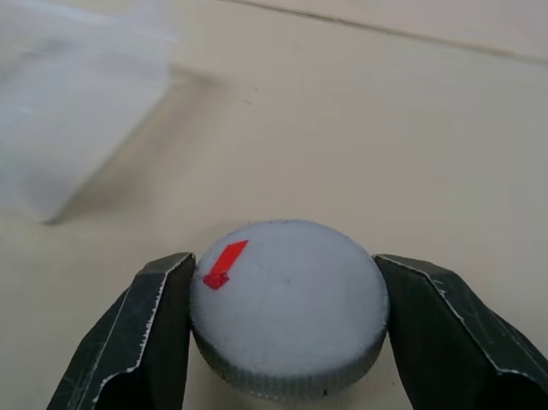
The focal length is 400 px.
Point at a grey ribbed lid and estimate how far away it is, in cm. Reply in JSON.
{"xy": [290, 324], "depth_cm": 8.3}
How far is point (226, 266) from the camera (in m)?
0.095
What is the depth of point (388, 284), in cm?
9.2
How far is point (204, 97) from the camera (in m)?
0.204
